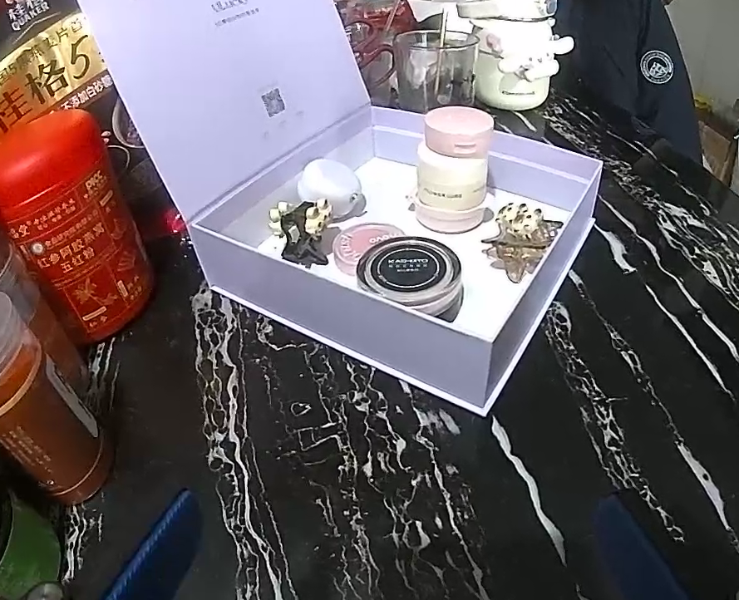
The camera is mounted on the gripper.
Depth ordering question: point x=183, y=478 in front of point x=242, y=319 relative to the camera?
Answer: yep
